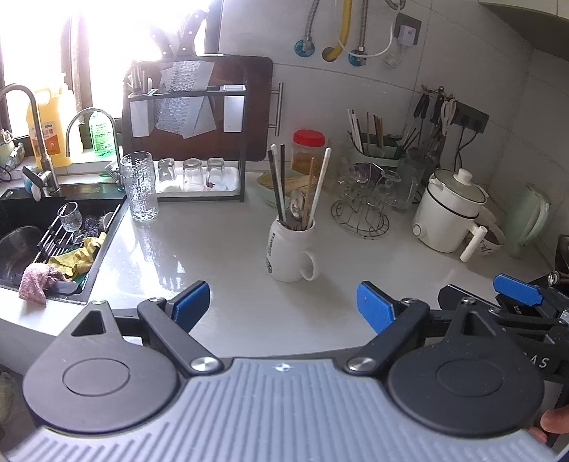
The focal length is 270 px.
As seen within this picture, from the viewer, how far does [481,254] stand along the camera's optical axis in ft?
2.079

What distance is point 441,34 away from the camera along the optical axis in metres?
0.588

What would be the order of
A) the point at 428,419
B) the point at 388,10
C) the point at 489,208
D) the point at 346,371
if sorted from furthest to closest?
the point at 489,208 → the point at 388,10 → the point at 346,371 → the point at 428,419

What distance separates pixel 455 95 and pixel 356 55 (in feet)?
1.432

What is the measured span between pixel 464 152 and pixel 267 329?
1.000 metres

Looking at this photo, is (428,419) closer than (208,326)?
Yes

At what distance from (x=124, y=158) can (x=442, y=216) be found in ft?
2.583

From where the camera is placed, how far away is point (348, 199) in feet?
2.409

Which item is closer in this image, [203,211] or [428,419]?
[428,419]

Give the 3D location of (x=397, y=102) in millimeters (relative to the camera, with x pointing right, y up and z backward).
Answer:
(364, 390, -742)

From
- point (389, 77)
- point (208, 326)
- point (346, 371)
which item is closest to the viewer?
point (346, 371)

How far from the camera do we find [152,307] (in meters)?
0.086

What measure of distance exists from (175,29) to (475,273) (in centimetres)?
95.6

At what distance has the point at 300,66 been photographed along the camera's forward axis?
0.651 m

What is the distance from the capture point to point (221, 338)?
0.400m

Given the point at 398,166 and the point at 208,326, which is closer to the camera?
the point at 208,326

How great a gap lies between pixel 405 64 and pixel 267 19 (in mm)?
439

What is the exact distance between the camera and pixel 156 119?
54.5cm

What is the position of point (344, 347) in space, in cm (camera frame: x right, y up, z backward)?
(10.3, -21.1, -41.4)

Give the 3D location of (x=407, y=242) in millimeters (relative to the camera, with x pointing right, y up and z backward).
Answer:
(330, -50, -663)

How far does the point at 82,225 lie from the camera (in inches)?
24.38

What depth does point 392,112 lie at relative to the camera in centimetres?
76.1

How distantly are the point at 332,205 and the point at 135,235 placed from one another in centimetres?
52.4
